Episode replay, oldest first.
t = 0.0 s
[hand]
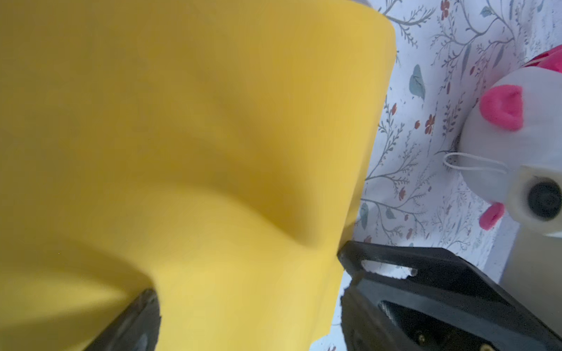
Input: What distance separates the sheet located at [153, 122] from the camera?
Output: 76 mm
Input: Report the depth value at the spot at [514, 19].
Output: 286 mm
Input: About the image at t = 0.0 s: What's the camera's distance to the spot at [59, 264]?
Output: 68 mm
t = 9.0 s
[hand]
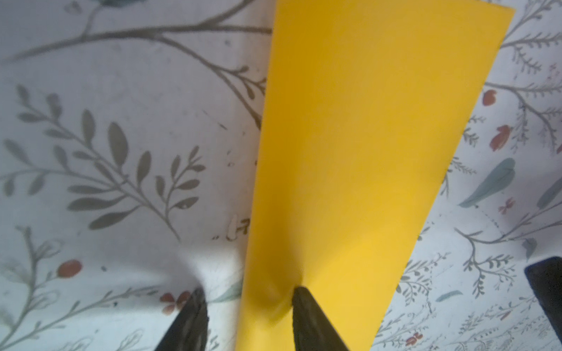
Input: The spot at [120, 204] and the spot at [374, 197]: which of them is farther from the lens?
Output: The spot at [374, 197]
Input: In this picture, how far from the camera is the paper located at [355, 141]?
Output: 86 mm
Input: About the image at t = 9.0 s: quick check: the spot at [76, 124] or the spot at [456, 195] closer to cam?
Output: The spot at [76, 124]
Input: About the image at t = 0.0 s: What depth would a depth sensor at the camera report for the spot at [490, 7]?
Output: 237 mm
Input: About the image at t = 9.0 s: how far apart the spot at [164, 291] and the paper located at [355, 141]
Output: 87 mm
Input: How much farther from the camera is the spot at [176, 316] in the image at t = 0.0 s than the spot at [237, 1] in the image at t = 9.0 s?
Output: 44 mm
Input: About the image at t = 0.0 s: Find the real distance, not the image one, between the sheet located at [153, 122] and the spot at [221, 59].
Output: 33 mm
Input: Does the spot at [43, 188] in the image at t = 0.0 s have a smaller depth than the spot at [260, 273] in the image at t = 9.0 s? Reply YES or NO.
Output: YES
